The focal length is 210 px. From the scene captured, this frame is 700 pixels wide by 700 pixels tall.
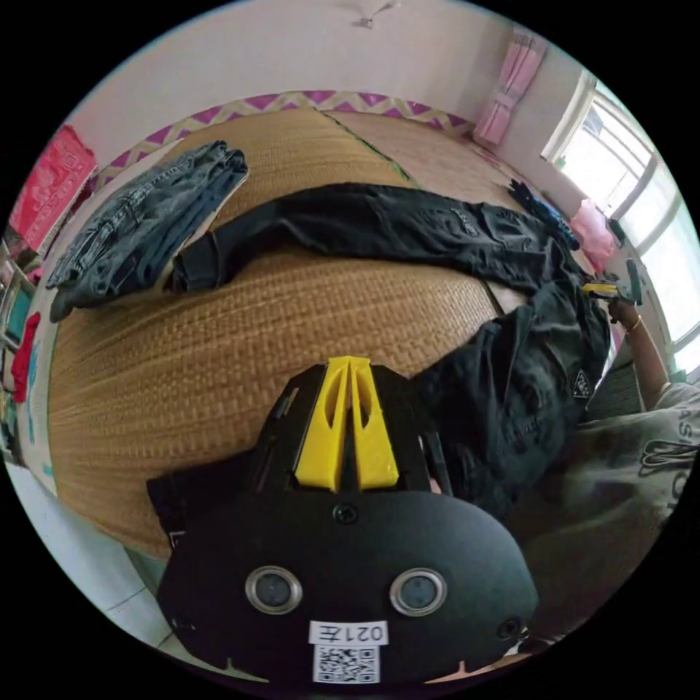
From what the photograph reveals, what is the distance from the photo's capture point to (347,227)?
0.995 feet

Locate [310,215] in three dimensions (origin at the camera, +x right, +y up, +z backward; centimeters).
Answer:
(-7.2, 24.2, -30.3)

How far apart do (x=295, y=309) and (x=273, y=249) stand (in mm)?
122

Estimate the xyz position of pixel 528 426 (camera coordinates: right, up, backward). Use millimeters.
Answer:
(258, -102, -226)

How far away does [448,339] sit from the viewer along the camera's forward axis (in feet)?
0.910

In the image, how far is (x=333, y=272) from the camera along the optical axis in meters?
0.287

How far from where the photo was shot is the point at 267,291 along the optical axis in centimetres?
26.3

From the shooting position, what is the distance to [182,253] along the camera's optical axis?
212 mm

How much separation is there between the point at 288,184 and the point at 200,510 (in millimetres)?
608

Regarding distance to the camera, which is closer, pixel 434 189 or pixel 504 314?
pixel 504 314

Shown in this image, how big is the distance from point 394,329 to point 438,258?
171 millimetres

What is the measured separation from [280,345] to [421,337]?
18.6 centimetres

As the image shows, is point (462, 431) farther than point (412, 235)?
No

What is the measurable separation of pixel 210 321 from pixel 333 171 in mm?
484

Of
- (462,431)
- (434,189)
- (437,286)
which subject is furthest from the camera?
(434,189)

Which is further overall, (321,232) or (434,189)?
(434,189)

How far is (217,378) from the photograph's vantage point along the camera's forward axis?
8.59 inches

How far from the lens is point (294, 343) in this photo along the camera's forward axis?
0.246m

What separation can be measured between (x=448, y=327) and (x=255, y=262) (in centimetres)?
30.8

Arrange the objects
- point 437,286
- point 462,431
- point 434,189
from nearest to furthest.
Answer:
point 462,431
point 437,286
point 434,189

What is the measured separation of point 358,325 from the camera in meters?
0.266

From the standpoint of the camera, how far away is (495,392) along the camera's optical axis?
0.236 m

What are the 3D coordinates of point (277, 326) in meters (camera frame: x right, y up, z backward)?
(-0.096, 0.039, -0.251)
